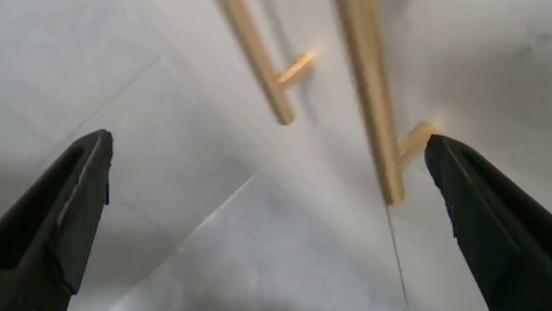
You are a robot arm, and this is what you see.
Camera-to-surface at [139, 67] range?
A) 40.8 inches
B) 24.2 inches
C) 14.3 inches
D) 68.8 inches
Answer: B
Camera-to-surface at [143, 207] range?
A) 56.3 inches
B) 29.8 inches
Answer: B
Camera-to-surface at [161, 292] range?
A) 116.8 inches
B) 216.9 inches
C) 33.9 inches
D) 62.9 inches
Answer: C
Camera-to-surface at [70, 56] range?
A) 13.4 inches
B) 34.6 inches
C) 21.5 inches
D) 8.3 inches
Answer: C
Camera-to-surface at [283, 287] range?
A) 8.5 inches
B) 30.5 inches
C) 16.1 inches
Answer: B
